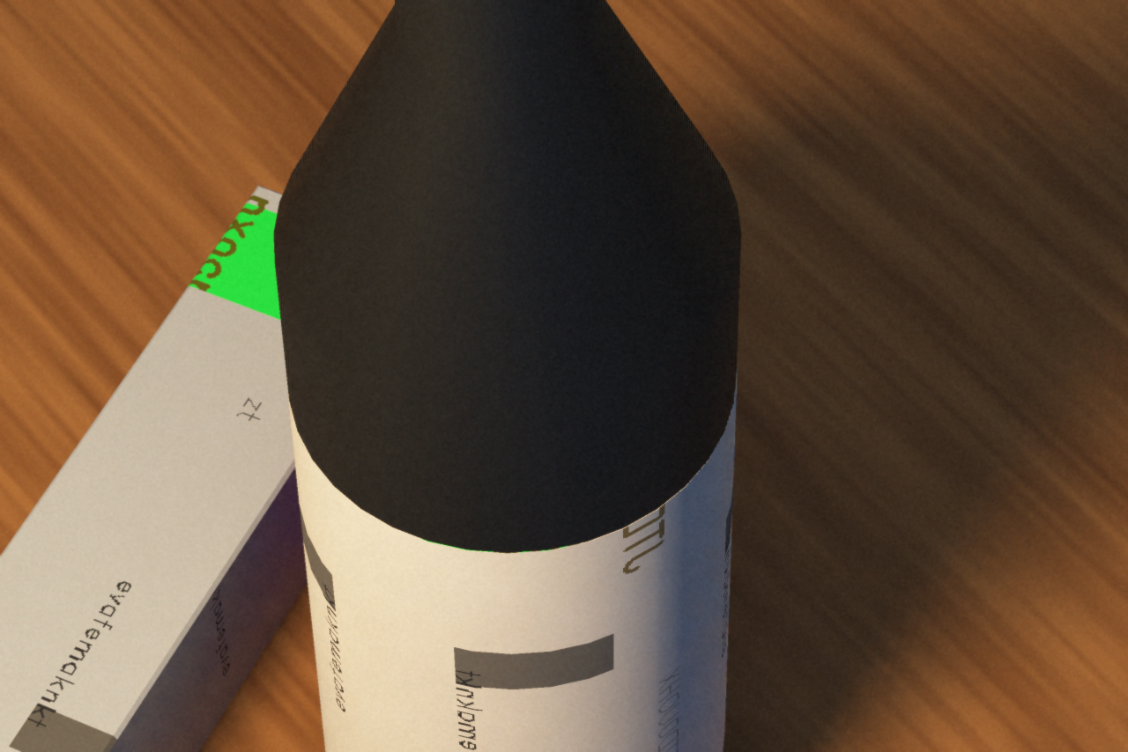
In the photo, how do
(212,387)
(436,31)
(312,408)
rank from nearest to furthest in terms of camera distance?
(436,31), (312,408), (212,387)

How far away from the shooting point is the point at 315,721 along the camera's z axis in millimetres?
827

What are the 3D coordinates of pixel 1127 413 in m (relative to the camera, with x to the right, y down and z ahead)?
(0.121, 0.008, 0.873)

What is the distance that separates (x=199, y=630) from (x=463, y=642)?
0.12 meters

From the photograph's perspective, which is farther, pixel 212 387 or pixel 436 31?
pixel 212 387

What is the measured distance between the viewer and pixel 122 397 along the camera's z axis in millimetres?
826

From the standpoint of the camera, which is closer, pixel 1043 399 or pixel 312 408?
pixel 312 408

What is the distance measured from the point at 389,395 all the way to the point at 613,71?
0.209ft

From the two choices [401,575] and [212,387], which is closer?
[401,575]

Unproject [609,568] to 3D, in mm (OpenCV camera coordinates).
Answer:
(8, 32, 677)

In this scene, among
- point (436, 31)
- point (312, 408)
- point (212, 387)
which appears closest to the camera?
point (436, 31)

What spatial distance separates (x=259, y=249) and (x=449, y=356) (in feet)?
0.73

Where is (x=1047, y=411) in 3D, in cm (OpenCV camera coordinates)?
(10.3, 0.8, 87.3)

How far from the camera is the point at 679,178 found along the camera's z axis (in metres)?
0.64

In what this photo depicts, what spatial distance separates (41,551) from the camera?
2.634 ft

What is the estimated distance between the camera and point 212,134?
925mm

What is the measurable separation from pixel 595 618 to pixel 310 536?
0.05 m

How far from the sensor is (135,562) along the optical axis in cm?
80.1

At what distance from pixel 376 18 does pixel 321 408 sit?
0.30 m

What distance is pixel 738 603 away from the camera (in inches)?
33.20

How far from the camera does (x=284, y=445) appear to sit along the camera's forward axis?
0.82 meters

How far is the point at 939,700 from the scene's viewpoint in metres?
0.83

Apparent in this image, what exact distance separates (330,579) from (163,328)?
14.8 cm
